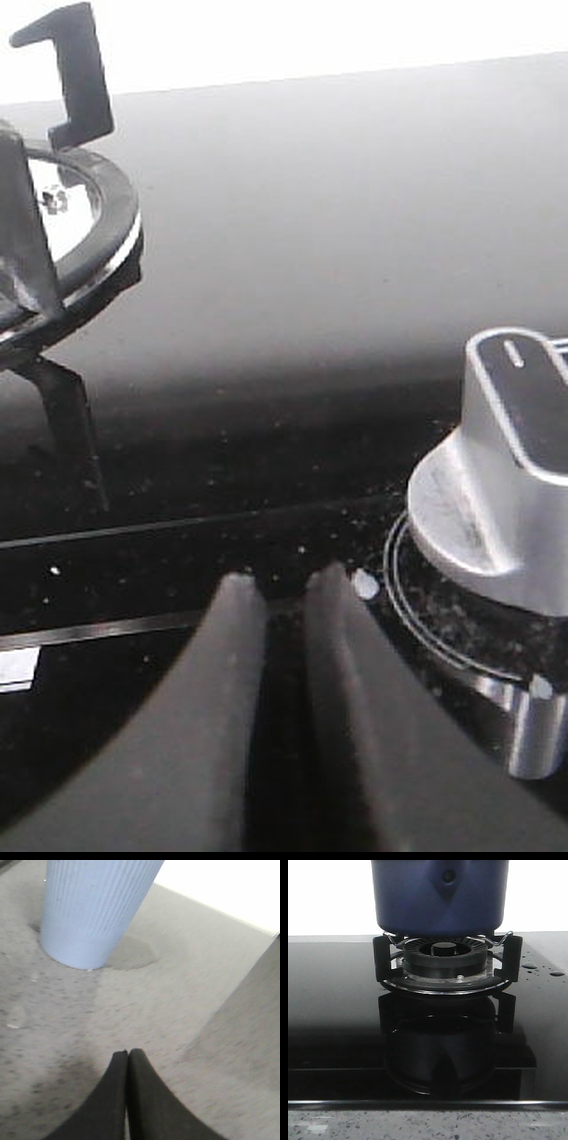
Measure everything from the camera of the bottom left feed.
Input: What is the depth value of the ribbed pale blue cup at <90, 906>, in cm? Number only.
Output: 18.5
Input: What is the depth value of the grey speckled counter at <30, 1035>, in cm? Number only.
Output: 15.9
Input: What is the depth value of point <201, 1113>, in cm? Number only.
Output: 17.7
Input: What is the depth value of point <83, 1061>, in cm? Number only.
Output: 16.4
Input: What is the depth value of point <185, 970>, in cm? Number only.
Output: 31.4
